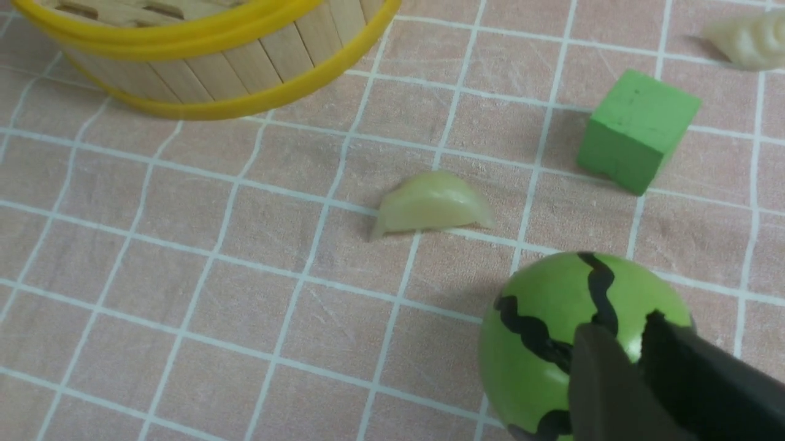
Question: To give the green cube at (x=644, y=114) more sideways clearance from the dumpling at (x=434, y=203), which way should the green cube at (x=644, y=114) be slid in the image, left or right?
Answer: right

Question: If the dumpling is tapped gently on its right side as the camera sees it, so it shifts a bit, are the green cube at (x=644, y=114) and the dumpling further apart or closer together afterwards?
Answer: further apart

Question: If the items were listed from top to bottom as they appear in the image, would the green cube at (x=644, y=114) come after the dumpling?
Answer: no

